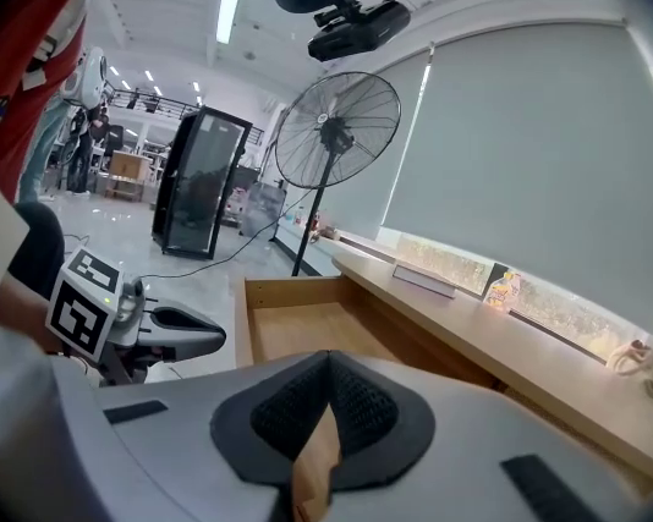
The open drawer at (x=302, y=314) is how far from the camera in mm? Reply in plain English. Around 367mm.
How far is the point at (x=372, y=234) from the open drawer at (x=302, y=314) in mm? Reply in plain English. Around 1167mm, point to point.
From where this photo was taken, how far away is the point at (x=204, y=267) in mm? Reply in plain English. Estimated at 1184mm.
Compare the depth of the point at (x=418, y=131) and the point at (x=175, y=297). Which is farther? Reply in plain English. Farther: the point at (x=418, y=131)
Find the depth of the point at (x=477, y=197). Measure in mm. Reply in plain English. I'd estimate 789mm.
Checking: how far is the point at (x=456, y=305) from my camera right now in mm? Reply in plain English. The point at (x=456, y=305) sits about 330mm away.
